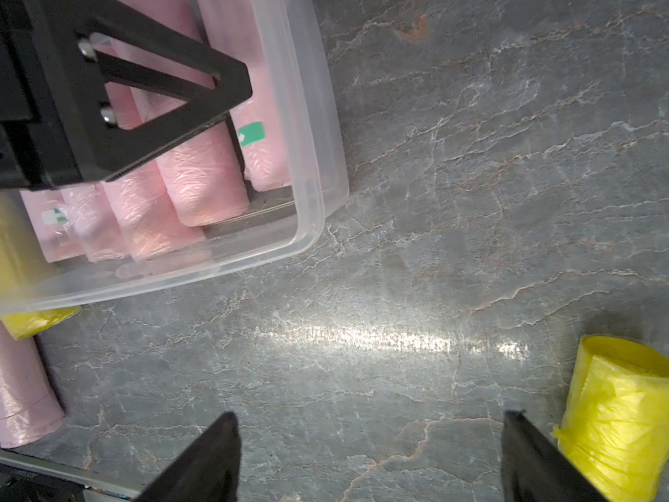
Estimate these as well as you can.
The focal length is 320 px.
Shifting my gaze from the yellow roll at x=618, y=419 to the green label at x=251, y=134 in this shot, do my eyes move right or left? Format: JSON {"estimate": "left"}
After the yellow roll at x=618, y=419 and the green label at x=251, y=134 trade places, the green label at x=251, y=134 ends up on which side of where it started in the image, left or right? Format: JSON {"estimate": "right"}
